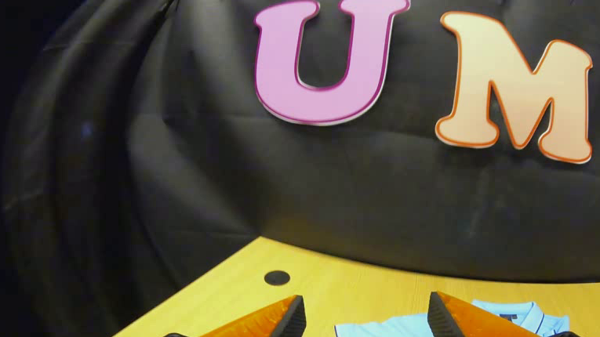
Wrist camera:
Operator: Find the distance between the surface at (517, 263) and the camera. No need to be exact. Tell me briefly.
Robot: The camera sees the surface at (517, 263) at a depth of 0.33 m.
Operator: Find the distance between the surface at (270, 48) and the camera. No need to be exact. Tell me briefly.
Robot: The camera sees the surface at (270, 48) at a depth of 0.45 m.
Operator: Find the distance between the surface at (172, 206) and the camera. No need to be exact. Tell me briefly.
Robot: The camera sees the surface at (172, 206) at a depth of 0.63 m.
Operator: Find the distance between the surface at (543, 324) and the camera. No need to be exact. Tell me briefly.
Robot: The camera sees the surface at (543, 324) at a depth of 0.18 m.
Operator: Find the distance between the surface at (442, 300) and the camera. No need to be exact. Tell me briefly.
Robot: The camera sees the surface at (442, 300) at a depth of 0.10 m.
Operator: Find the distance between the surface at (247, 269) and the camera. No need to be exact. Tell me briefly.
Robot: The camera sees the surface at (247, 269) at a depth of 0.49 m.
